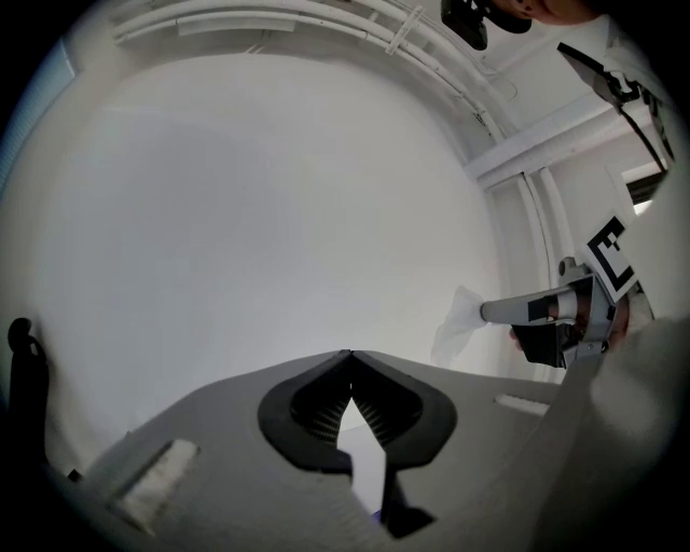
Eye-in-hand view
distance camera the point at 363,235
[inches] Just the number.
19.2
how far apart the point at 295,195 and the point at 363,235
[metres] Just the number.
0.230
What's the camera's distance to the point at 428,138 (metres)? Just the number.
0.765
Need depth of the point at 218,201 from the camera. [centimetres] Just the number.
33.9
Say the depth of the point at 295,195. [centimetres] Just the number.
42.2
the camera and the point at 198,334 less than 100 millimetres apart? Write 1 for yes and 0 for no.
0
